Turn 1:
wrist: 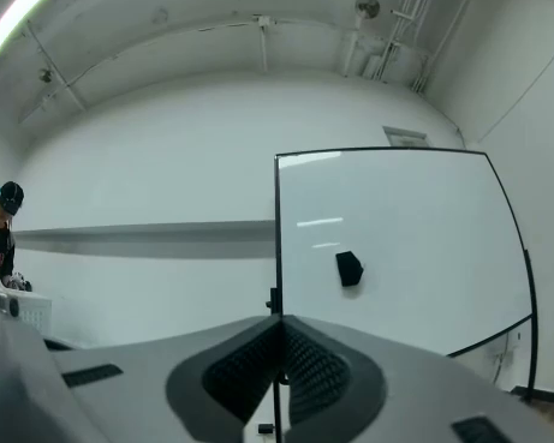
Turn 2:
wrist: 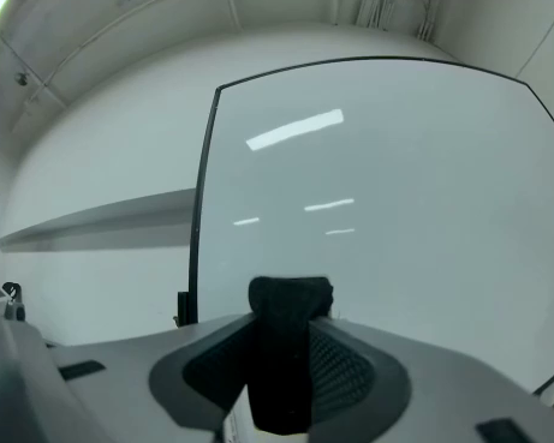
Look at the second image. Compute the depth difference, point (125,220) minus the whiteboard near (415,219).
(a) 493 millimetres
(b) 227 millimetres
(a) 493 millimetres
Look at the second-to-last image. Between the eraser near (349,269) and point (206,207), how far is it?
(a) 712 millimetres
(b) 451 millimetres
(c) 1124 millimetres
(a) 712 millimetres
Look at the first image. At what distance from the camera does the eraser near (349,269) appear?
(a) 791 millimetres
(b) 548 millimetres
(b) 548 millimetres
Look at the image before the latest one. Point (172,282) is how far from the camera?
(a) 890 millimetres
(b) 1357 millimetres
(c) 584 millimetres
(a) 890 millimetres
